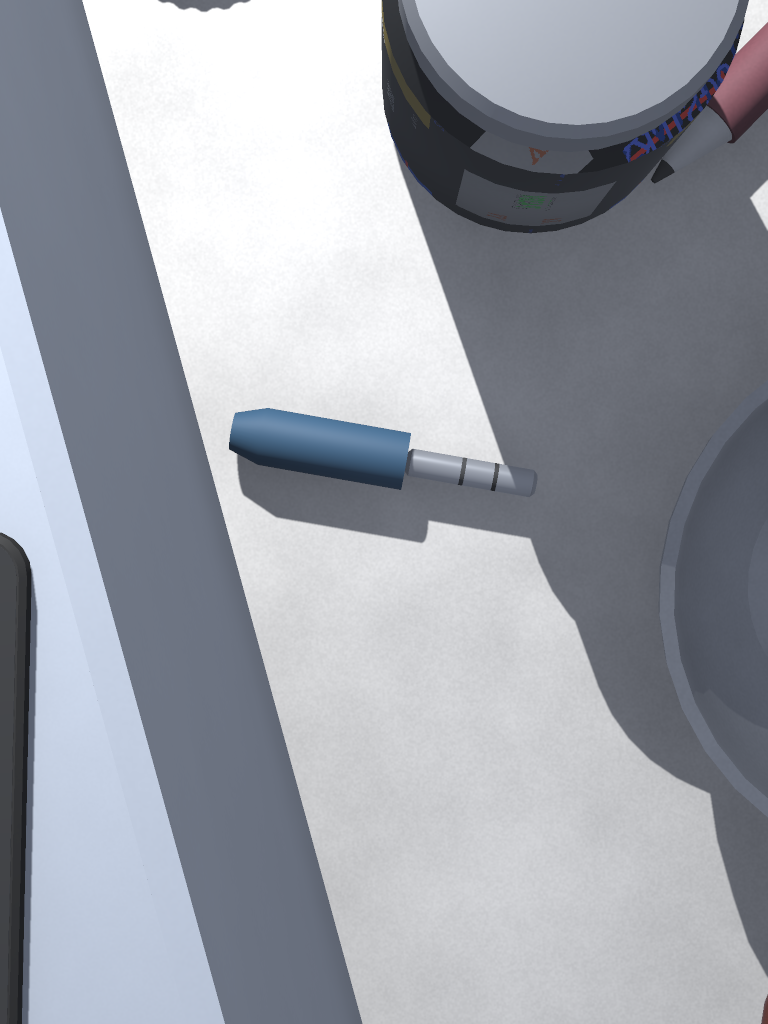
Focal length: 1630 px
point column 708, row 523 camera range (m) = 0.362
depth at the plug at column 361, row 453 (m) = 0.365
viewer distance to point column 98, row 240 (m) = 0.292
